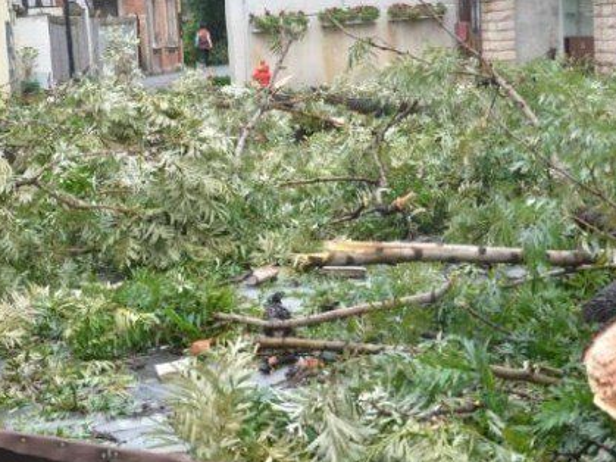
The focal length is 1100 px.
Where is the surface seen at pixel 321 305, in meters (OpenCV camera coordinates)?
(0.07, 0.39, 5.82)

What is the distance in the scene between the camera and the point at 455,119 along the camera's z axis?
27.4 ft

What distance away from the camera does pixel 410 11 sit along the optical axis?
20.0 m

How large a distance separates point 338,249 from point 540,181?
1.68 m

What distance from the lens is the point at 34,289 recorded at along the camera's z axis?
20.5 ft

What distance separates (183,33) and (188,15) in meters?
2.90

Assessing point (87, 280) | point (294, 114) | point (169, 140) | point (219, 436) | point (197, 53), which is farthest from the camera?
point (197, 53)

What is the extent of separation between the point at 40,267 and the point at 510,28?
14809 mm

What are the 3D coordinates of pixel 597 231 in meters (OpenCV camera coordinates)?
(1.16, 0.00, 4.60)

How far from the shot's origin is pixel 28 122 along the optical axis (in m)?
8.72

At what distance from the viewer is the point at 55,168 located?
24.2 feet

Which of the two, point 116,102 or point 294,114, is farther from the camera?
point 294,114

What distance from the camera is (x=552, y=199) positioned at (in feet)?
16.9

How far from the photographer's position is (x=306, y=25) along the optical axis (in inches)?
778

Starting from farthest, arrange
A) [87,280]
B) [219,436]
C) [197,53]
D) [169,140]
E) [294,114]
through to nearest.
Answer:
[197,53] → [294,114] → [169,140] → [87,280] → [219,436]

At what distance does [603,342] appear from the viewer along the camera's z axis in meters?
3.33

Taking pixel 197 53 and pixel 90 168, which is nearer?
pixel 90 168

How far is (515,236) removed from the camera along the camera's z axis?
4.90m

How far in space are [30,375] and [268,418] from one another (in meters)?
1.92

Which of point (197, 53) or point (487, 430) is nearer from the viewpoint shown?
point (487, 430)

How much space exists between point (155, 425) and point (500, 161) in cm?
376

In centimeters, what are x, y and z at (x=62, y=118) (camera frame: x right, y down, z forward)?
(-196, -90, 865)

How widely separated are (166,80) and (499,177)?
27.8 meters
